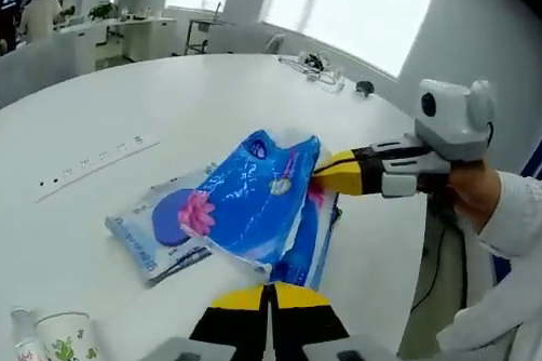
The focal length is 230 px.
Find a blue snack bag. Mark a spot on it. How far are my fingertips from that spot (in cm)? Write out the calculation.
Where the fingertips would meet: at (265, 271), depth ≈ 12.4 cm
Blue snack bag: at (243, 210), depth ≈ 16.0 cm
Ahead = object depth − fingertip depth = 16.0 − 12.4 = 3.6 cm
Right of the fingertips ≈ -1.6 cm
Down from the fingertips ≈ -3.1 cm
Distance = √(ahead² + right² + down²) = √(3.6² + (-1.6)² + (-3.1)²) = 5.0 cm
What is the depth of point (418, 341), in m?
0.979
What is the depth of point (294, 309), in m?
0.079
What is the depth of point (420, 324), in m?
1.071
